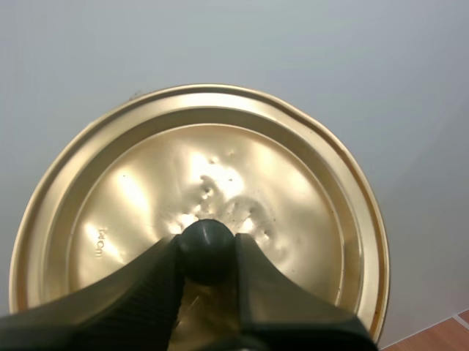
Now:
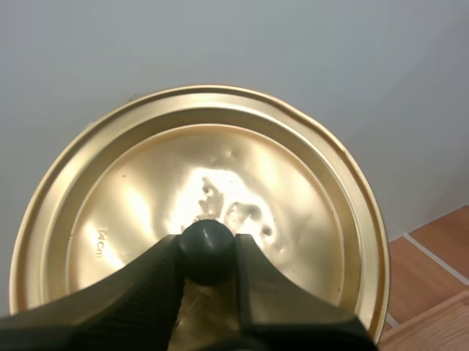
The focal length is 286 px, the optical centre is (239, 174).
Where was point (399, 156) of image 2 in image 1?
[427, 233]
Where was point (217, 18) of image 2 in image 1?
hidden
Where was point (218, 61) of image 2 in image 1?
hidden
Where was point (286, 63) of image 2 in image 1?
hidden
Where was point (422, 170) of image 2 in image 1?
[456, 246]
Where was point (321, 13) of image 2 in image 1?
[332, 125]
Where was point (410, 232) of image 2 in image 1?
[461, 314]
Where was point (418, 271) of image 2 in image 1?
out of view
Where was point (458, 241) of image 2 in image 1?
out of view
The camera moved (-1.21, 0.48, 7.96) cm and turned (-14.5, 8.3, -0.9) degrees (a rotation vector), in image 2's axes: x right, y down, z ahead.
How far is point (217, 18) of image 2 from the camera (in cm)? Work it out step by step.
Match in image 1: hidden, so can't triangulate
Depth ≈ 25.9 cm
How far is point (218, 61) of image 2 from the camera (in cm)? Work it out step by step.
Match in image 1: hidden, so can't triangulate
Depth ≈ 27.9 cm
